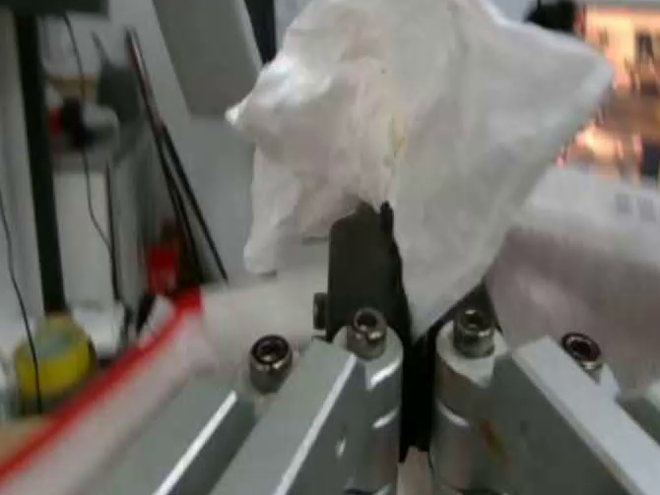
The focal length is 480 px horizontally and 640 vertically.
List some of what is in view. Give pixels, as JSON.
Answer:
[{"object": "crumpled white tissue", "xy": [411, 118]}]

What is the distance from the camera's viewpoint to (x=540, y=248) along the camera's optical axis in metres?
0.25

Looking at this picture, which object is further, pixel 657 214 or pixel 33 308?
pixel 33 308

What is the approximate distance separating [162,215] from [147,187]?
0.19m

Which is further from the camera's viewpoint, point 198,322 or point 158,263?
point 158,263

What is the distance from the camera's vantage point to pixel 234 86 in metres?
1.57

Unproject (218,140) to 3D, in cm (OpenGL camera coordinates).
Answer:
(-63.4, 46.1, -273.4)

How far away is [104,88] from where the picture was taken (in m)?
2.10

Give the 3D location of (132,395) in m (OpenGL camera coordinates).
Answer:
(-0.084, -0.047, -0.210)

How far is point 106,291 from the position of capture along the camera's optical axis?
5.582 feet

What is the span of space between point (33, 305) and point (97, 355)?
1.148ft

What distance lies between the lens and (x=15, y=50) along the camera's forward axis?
42.47 inches

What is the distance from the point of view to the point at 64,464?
18.3 cm

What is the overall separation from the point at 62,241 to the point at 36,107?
0.53 meters

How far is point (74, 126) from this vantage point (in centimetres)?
176.6

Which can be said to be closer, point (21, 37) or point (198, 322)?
point (198, 322)

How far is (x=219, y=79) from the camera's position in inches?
63.96

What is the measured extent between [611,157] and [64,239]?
160.8cm
